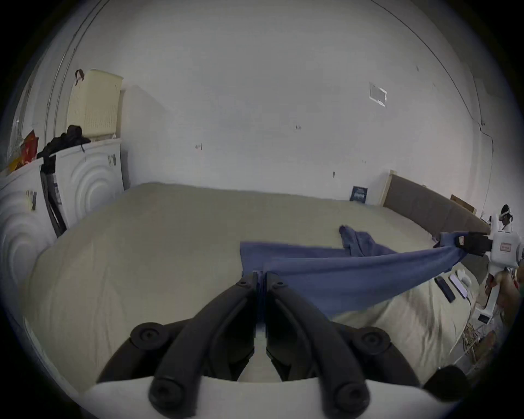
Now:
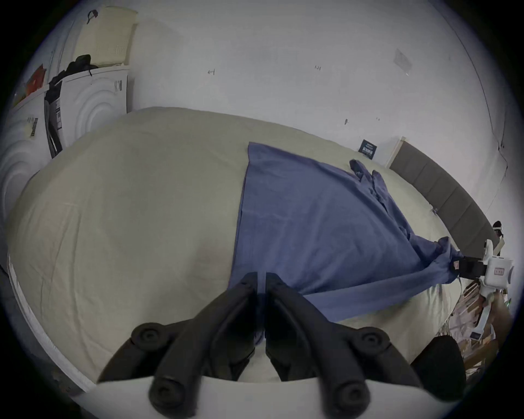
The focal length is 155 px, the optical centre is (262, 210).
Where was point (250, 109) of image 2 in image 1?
[240, 181]
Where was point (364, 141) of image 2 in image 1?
[355, 188]
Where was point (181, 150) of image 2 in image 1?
[179, 261]
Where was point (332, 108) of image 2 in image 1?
[318, 165]
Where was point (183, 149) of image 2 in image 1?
[181, 258]
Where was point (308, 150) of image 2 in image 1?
[299, 228]
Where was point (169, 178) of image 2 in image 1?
[174, 300]
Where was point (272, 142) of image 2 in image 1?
[262, 229]
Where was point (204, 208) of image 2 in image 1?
hidden
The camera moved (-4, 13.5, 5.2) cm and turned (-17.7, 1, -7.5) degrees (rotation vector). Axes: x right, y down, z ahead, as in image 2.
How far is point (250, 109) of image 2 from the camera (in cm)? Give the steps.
Same point in image 1: (240, 181)
Lens distortion: too large to triangulate
Estimated depth ≈ 86.7 cm
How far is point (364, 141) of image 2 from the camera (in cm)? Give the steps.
Same point in image 1: (355, 188)
Lens distortion: too large to triangulate
Estimated depth ≈ 99.8 cm
